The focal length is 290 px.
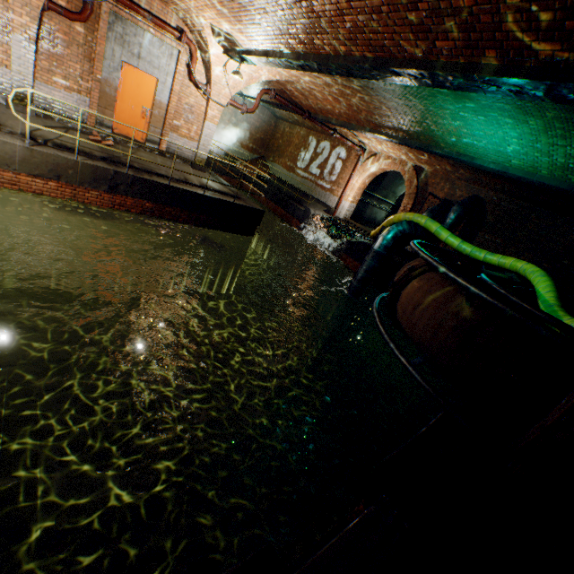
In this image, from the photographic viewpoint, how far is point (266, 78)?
10.4 metres

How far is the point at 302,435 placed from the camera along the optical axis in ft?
31.1

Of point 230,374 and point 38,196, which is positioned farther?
point 230,374

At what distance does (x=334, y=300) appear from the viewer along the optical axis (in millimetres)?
15188

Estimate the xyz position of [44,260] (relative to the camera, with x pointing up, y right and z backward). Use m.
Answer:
(0.81, -7.42, -8.77)

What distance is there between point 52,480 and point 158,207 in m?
7.75

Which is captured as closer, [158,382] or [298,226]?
[158,382]

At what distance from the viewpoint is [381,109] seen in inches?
356

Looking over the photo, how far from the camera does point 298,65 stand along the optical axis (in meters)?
6.93

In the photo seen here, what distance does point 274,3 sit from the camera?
17.9 feet

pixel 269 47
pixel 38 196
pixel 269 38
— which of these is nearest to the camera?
pixel 269 38

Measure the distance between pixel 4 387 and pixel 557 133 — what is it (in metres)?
13.5

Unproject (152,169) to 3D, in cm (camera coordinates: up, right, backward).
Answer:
(411, -470, -999)

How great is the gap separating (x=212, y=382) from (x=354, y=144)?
1400cm

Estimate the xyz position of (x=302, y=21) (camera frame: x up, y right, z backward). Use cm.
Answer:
(505, 30, -546)

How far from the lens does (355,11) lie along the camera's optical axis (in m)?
4.41

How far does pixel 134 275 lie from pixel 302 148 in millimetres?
15390

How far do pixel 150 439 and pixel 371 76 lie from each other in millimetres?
9925

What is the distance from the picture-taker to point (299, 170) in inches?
820

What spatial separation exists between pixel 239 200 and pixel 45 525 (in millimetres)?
10811

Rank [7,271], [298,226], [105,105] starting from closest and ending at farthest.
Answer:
[7,271], [105,105], [298,226]

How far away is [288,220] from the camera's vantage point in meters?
18.1

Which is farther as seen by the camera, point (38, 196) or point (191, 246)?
point (191, 246)
